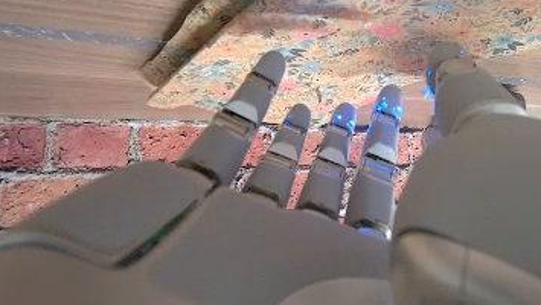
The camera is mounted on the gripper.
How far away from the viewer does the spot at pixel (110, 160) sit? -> 530 millimeters
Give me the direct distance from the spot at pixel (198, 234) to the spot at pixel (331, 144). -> 91 millimeters
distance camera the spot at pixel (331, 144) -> 149 millimeters
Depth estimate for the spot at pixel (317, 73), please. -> 291 millimeters
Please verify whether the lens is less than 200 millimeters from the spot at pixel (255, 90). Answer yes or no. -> yes
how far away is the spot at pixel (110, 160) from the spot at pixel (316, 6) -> 429 millimeters
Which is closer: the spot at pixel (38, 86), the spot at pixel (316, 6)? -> the spot at pixel (316, 6)
